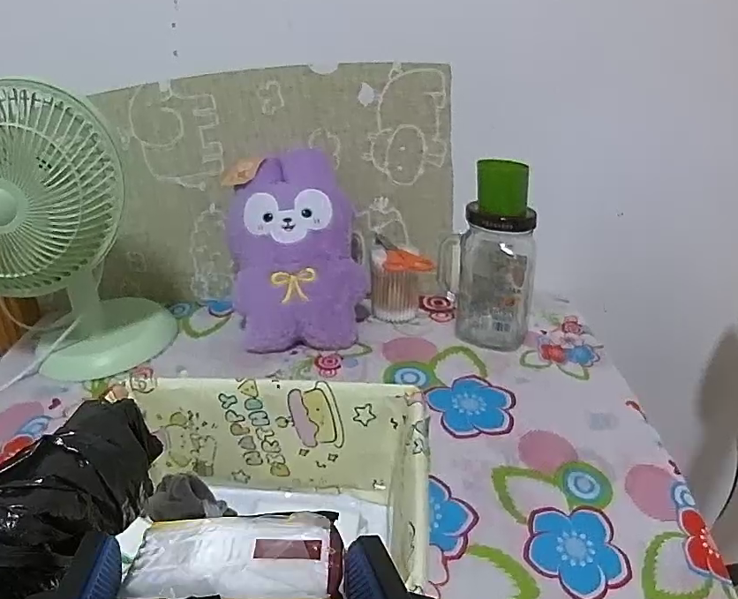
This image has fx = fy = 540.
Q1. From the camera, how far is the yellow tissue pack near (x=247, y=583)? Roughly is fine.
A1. 0.09 meters

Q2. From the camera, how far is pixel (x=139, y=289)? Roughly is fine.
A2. 0.67 meters

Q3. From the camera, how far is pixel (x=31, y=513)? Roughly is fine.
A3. 0.10 meters

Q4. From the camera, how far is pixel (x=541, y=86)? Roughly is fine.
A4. 0.59 meters

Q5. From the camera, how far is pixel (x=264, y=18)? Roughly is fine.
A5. 0.55 meters

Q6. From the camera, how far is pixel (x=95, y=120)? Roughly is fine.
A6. 0.40 meters

